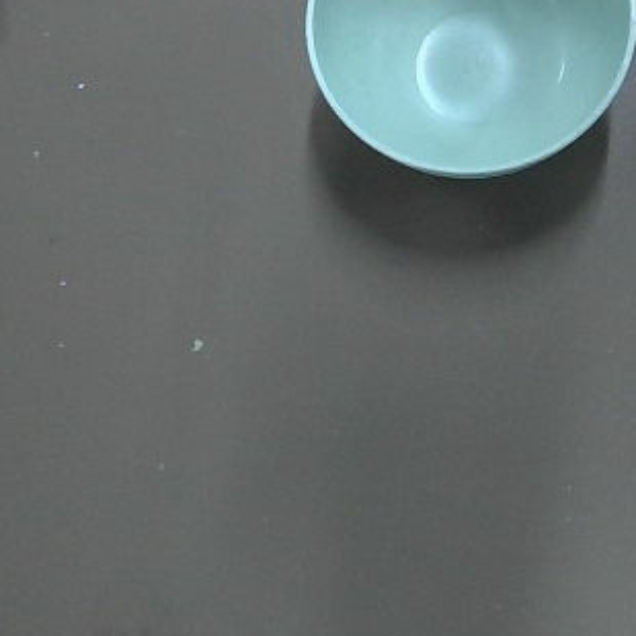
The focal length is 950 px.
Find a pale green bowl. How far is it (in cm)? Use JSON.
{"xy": [472, 3], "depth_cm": 42.9}
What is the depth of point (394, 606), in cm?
37.9
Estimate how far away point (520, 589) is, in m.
0.378
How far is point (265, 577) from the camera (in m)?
0.386
